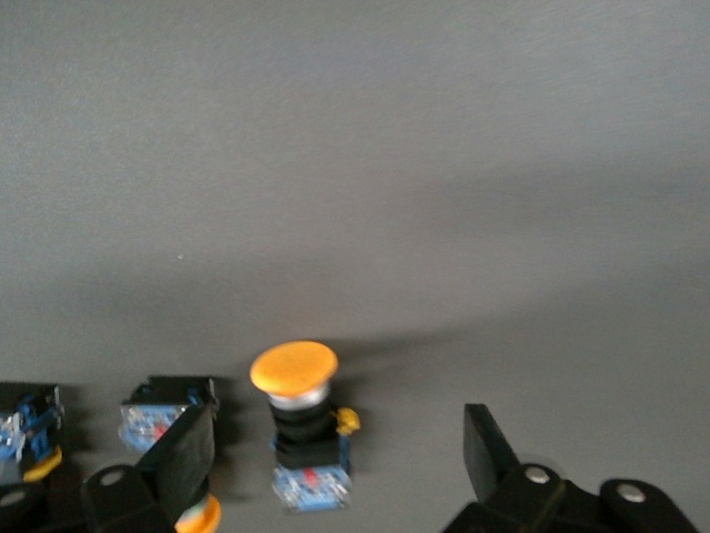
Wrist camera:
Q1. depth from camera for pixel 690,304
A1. 8.5 inches

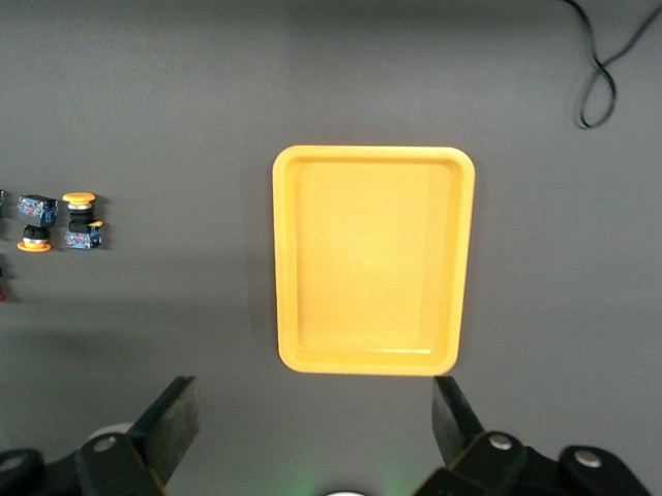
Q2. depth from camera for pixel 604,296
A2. 23.1 inches

